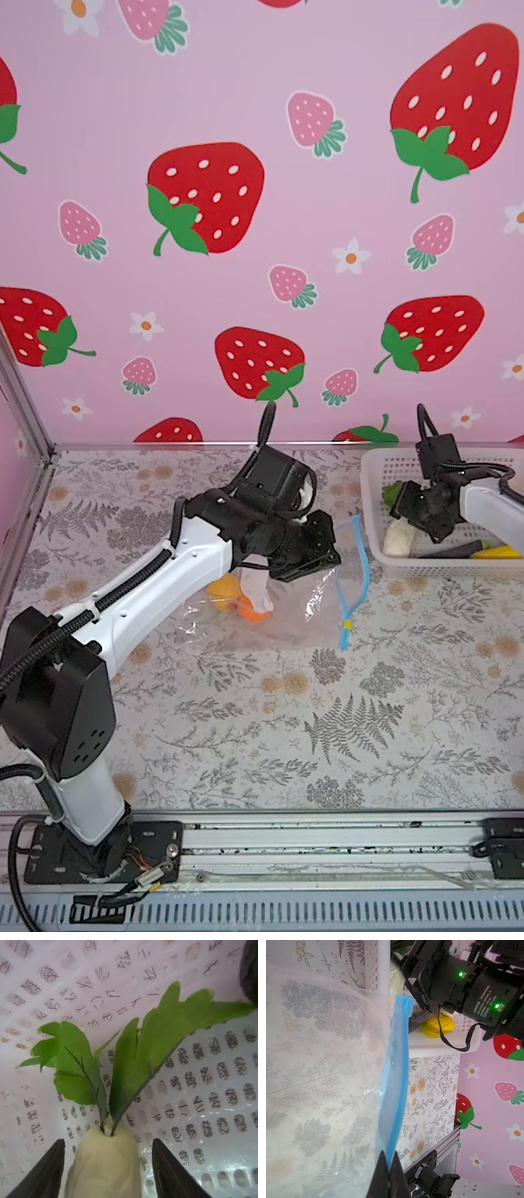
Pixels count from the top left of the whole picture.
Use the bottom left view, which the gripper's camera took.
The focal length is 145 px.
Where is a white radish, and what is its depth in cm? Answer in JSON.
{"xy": [103, 1163], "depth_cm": 8.2}
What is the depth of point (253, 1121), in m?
0.089
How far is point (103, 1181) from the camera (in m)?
0.077
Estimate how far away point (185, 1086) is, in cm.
10.1
